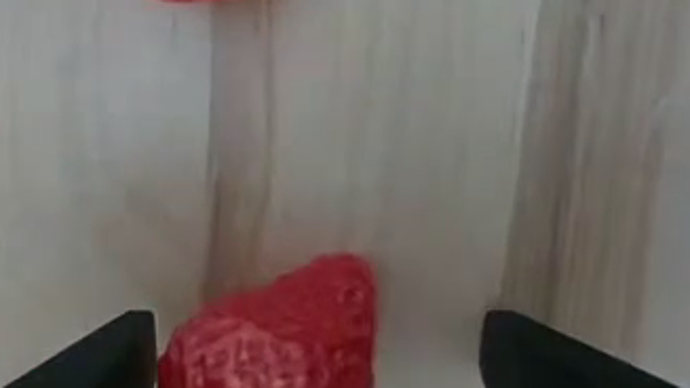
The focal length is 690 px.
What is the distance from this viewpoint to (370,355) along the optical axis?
0.313ft

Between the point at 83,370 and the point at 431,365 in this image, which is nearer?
the point at 83,370

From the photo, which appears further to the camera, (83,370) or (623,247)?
(623,247)

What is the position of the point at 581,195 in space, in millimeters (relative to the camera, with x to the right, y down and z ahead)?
(34, 0, 105)

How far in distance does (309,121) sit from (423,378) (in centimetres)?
4.5

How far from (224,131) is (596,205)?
0.185ft

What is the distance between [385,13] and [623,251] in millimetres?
50

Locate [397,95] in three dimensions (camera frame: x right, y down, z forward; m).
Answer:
(0.007, -0.014, 0.103)

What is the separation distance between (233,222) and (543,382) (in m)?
0.050

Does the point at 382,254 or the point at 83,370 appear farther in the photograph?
the point at 382,254

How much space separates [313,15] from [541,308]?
0.056m

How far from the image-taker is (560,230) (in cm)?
10.6

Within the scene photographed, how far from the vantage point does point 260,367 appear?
81mm

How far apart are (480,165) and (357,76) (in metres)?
0.022

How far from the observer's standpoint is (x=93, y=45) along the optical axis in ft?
0.331

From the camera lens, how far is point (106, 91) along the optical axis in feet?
0.336

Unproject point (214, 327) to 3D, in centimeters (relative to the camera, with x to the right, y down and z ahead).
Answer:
(-1.7, 1.7, 8.5)

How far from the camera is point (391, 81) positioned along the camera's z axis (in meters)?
0.102

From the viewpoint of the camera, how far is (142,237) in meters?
0.107

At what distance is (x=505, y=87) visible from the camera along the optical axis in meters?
0.102

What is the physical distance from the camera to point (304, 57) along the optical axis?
0.333 ft
